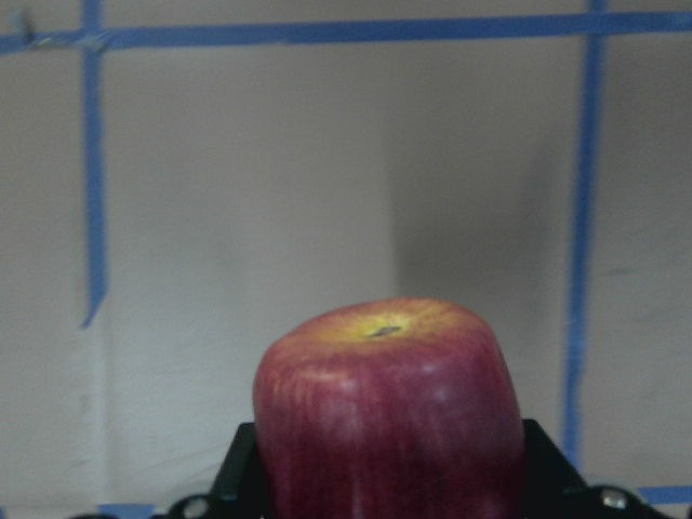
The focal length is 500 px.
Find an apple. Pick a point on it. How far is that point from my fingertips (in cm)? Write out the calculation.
Where the fingertips would meet: at (385, 440), depth ≈ 16.0 cm
Apple: at (387, 418), depth ≈ 12.2 cm
Ahead = object depth - fingertip depth = 12.2 - 16.0 = -3.8 cm
Right of the fingertips ≈ -0.2 cm
Down from the fingertips ≈ -1.9 cm
Distance = √(ahead² + right² + down²) = √((-3.8)² + (-0.2)² + (-1.9)²) = 4.3 cm
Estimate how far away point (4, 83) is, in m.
0.243
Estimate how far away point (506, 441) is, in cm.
13.2
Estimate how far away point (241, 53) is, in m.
0.241
